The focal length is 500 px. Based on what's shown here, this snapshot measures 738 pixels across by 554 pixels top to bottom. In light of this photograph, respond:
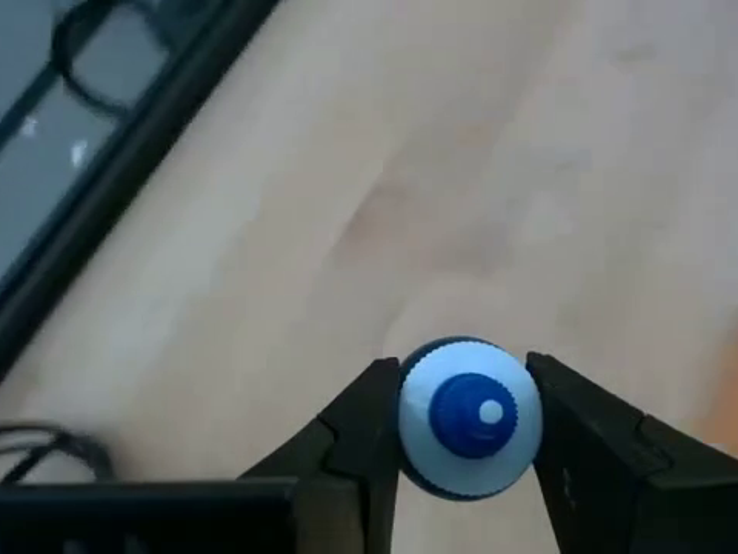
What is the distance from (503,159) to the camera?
0.249m

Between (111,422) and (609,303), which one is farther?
(111,422)

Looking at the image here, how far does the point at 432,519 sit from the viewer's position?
0.700 feet

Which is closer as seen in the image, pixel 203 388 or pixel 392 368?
pixel 392 368

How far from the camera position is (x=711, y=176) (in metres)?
0.230

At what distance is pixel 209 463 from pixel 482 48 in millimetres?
252

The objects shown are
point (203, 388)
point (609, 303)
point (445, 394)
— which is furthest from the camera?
point (203, 388)

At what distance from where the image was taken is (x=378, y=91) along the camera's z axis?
0.269 meters

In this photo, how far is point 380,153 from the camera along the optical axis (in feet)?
0.854

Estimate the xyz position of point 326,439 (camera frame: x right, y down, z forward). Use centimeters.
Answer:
(-0.6, 2.2, 6.9)

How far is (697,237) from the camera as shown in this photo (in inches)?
8.81

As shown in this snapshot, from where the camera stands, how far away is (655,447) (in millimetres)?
62

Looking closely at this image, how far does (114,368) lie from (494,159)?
215mm

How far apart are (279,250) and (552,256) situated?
135 mm

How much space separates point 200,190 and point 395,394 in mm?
217

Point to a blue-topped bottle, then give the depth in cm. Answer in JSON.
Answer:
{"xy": [472, 417], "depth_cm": 8.0}

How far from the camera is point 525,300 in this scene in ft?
0.754

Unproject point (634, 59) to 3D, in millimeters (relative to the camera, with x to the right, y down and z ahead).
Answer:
(140, -115, 251)
